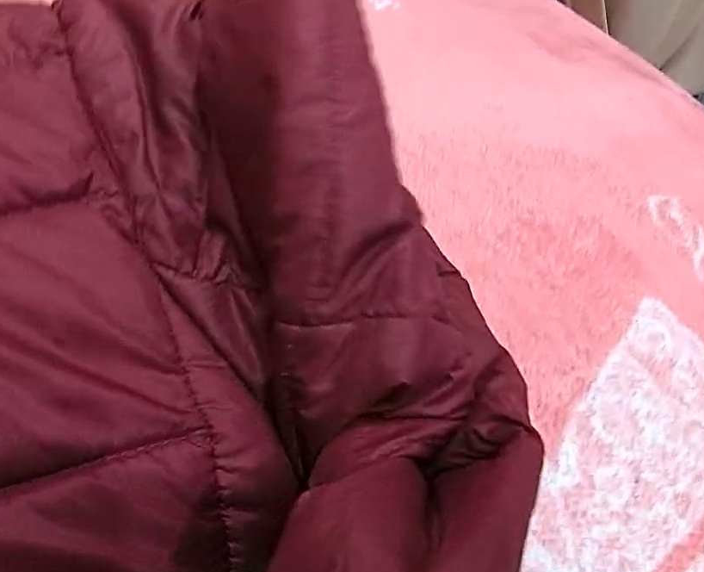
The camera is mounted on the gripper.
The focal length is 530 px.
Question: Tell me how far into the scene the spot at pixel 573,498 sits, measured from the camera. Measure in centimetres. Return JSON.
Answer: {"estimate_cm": 15.7}

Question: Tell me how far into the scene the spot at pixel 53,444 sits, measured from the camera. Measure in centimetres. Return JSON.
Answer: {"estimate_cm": 11.5}

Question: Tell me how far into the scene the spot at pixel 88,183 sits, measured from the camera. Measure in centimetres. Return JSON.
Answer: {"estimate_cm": 15.3}

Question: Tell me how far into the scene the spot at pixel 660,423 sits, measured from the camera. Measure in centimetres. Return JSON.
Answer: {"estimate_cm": 18.2}

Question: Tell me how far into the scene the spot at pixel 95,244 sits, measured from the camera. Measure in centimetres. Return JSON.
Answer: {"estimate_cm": 14.7}

